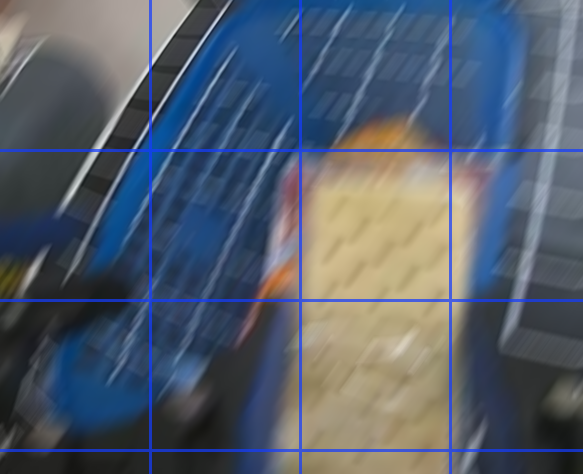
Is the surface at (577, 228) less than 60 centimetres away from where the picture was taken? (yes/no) yes
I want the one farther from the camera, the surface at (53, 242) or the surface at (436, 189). surface at (53, 242)
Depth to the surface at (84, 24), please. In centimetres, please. 152.6
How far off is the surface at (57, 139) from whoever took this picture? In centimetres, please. 64.6
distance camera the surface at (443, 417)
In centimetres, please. 10.6
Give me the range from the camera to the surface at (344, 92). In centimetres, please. 29.3
